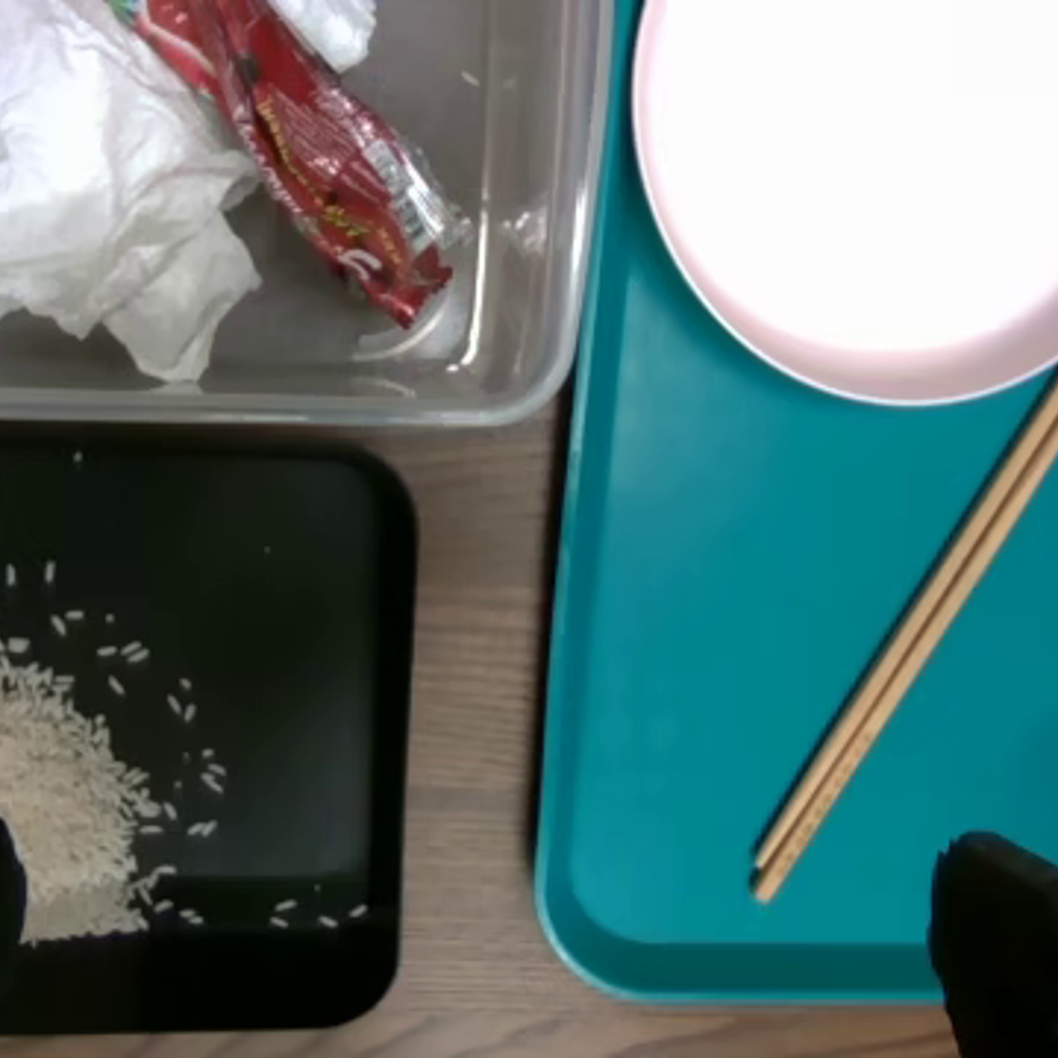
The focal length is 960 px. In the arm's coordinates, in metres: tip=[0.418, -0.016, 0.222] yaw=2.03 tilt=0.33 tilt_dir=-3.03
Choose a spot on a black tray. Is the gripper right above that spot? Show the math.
Black tray: at (233, 545)
Where the gripper would land: (399, 537)
Offset right in the image ≈ -0.054 m
Offset up in the image ≈ -0.002 m
Image right, in the arm's axes = (cos(yaw), sin(yaw)) = (cos(2.03), sin(2.03)) = (-0.443, 0.896)
Image up, in the arm's axes = (-sin(yaw), cos(yaw)) = (-0.896, -0.443)
Move = offset right × image right + offset up × image up = -0.054 × (-0.443, 0.896) + (-0.002) × (-0.896, -0.443) = (0.026, -0.047) m
Target = tip + move = (0.418, -0.016) + (0.026, -0.047) = (0.444, -0.063) m
Length of the move = √(0.026² + (-0.047)²) = 0.054 m
Lined up (within 0.02 m)? 0.054 ≥ 0.02, so no
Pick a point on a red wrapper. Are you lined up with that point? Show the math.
Red wrapper: at (357, 192)
Where the gripper would land: (399, 537)
Offset right in the image ≈ -0.013 m
Offset up in the image ≈ 0.104 m
Image right, in the arm's axes = (cos(yaw), sin(yaw)) = (cos(2.03), sin(2.03)) = (-0.443, 0.896)
Image up, in the arm's axes = (-sin(yaw), cos(yaw)) = (-0.896, -0.443)
Move = offset right × image right + offset up × image up = -0.013 × (-0.443, 0.896) + 0.104 × (-0.896, -0.443) = (-0.087, -0.058) m
Target = tip + move = (0.418, -0.016) + (-0.087, -0.058) = (0.331, -0.074) m
Length of the move = √((-0.087)² + (-0.058)²) = 0.105 m
Lined up (within 0.02 m)? 0.105 ≥ 0.02, so no
